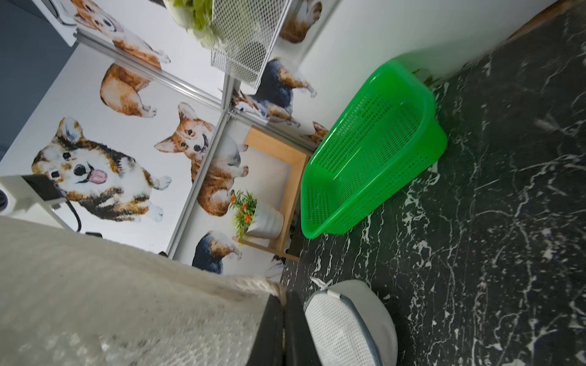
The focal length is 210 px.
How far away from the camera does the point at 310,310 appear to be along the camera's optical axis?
0.378 meters

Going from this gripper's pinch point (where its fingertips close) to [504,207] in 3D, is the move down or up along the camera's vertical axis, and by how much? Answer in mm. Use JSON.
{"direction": "up", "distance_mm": 24}

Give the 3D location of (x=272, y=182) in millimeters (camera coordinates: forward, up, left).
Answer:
(891, 13, 52)

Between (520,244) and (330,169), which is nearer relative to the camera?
(520,244)

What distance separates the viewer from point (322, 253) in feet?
1.945

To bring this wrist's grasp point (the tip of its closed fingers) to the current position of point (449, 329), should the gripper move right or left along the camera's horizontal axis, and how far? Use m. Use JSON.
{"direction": "right", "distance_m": 0.216}

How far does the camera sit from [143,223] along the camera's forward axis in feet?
2.355

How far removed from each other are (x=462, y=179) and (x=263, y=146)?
0.649 metres

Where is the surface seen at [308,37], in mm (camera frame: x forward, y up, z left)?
(468, 317, -55)

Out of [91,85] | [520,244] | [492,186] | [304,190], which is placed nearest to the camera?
[520,244]

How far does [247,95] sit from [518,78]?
2.218 feet

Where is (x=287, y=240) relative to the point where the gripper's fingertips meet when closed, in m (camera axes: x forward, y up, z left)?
(0.695, -0.147, -0.011)

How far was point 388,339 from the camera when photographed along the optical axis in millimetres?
298

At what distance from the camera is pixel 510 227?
0.819ft

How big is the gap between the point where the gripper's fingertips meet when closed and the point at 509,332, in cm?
29.0

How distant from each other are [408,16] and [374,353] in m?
0.516

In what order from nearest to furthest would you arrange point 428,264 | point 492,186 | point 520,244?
point 520,244, point 492,186, point 428,264

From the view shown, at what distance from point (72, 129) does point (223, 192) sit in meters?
0.523

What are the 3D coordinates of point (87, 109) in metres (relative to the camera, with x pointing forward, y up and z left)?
(0.702, 0.244, 0.677)

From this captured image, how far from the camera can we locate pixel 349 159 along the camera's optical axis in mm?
618

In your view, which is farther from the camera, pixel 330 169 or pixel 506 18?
pixel 330 169

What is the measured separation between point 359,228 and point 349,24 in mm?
410

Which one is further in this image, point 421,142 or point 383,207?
point 383,207

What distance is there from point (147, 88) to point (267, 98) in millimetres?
461

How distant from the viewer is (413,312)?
1.036 feet

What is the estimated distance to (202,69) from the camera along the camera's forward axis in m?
0.695

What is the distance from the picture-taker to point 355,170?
0.576 m
